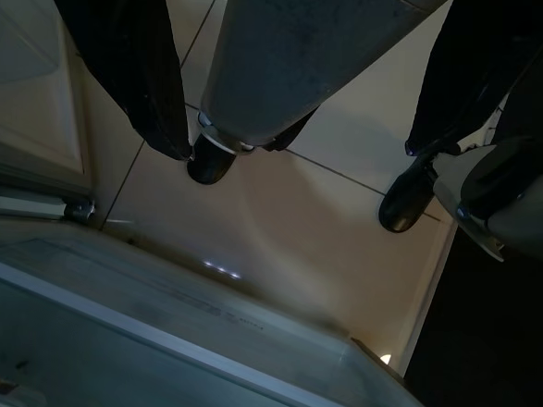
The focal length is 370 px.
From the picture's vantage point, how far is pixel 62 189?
46.7 centimetres

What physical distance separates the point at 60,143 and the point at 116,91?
480 millimetres

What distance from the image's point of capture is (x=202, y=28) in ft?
2.042

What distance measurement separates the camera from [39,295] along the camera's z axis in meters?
0.302

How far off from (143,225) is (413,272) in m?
0.466

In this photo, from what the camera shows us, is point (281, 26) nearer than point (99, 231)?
Yes

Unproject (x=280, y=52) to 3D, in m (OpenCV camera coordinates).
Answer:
(0.003, -0.056, 0.136)

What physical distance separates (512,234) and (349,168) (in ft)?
1.152

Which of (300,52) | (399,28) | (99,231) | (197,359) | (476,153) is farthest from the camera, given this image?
(99,231)

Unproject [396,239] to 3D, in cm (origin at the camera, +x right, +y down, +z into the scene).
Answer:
(21.7, 6.3, 63.8)

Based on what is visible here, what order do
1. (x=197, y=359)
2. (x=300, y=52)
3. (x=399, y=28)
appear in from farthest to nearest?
(x=197, y=359) > (x=300, y=52) > (x=399, y=28)

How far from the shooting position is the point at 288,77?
0.490ft

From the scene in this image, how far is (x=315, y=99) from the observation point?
16.3 centimetres

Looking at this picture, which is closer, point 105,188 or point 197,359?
point 197,359

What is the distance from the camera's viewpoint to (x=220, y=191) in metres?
0.614

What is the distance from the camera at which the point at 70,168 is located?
48.8 centimetres

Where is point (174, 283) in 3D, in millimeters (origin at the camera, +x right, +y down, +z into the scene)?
(-134, 112, 505)

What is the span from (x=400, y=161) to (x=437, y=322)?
0.285 meters

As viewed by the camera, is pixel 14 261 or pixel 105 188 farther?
pixel 105 188

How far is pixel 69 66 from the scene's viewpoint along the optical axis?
1.734 feet

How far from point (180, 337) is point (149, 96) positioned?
0.282 m

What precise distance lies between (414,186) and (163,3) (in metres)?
0.597

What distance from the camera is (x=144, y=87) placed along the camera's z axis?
7.8 centimetres
